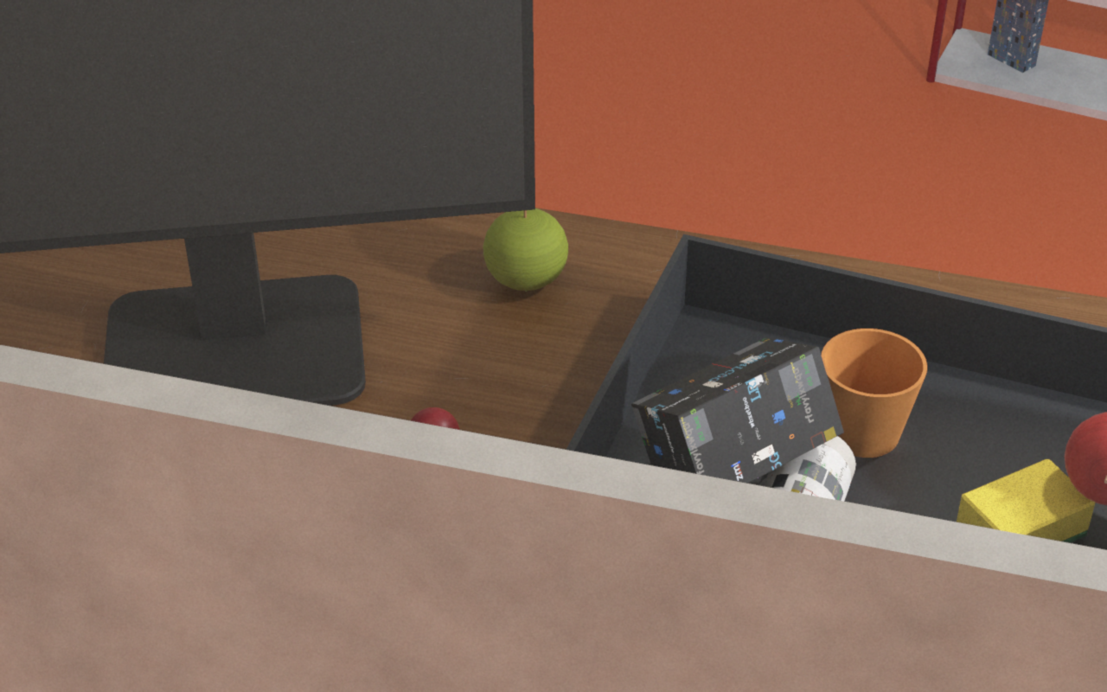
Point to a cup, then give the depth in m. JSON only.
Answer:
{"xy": [873, 374], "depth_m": 1.442}

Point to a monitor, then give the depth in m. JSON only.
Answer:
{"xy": [255, 156], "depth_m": 1.401}

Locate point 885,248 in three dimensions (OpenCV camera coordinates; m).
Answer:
(0.548, -0.161, 2.918)

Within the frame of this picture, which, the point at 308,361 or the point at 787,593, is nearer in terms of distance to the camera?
the point at 787,593

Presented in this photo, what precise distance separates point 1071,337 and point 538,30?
2.157 metres

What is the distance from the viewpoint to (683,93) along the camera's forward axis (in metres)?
3.284

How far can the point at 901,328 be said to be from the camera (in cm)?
150.0

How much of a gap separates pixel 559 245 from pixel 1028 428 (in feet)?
1.409

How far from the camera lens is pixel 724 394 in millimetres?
1267

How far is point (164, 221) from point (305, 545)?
2.536ft

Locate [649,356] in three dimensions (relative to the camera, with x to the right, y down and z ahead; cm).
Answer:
(8.0, 0.9, 148.7)

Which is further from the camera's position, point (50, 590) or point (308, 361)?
point (308, 361)

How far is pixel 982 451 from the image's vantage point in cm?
142.5

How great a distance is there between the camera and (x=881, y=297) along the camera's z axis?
4.881ft

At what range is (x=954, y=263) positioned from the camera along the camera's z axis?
9.473ft

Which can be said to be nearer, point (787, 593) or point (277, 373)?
point (787, 593)

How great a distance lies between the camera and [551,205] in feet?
9.890

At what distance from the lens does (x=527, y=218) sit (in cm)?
155.8

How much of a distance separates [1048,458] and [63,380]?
0.938 m
